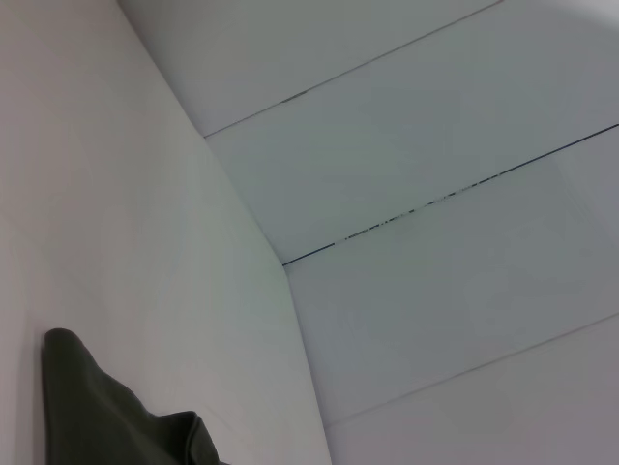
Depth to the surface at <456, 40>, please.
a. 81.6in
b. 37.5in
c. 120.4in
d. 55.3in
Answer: b
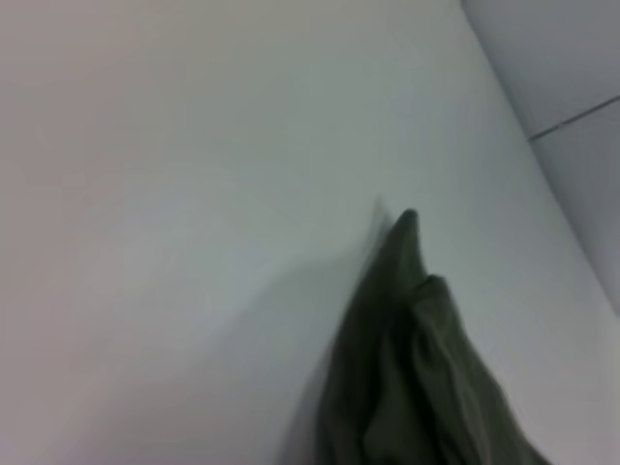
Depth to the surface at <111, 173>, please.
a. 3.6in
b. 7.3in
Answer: b
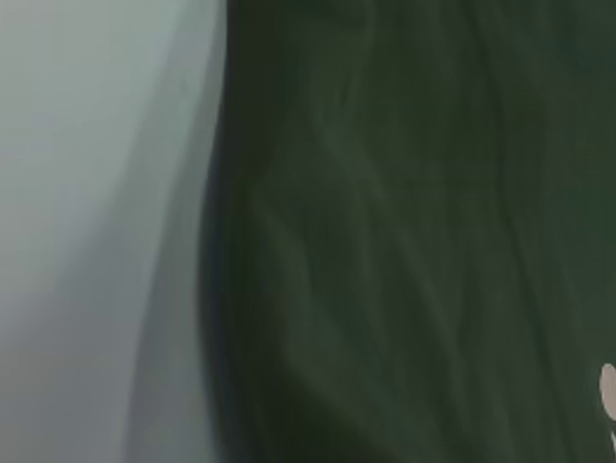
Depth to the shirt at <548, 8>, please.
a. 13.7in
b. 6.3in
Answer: a
